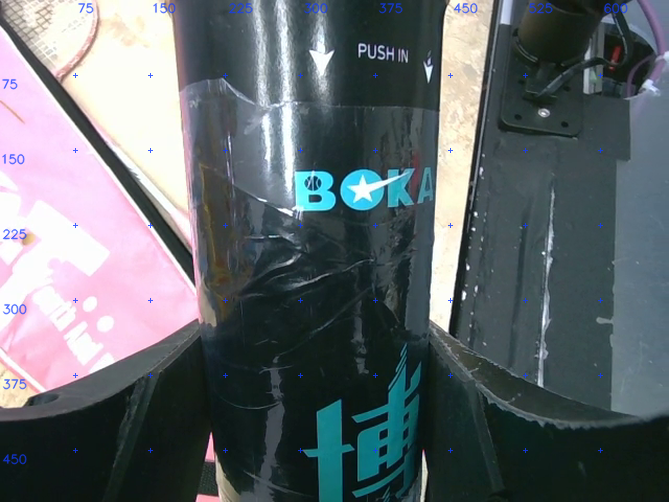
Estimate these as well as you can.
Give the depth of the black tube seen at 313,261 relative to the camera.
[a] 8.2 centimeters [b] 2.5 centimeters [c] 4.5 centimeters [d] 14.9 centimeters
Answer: a
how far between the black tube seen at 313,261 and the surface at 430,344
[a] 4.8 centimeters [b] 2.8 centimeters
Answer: a
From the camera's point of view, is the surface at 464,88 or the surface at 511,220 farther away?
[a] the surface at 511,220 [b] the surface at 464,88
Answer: b
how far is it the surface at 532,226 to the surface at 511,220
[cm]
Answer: 1.7 centimeters
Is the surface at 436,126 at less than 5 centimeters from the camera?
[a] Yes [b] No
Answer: b
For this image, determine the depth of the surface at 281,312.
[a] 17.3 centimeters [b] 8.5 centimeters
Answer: b
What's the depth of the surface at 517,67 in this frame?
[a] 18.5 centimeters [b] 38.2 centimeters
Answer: b
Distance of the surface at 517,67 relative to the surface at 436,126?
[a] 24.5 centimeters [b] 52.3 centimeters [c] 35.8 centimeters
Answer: c
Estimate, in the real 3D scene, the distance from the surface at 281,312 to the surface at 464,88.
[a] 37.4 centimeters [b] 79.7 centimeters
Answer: a
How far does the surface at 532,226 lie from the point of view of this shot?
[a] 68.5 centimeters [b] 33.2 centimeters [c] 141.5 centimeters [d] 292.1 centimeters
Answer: b
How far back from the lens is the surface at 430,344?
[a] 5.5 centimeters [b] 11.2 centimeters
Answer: b
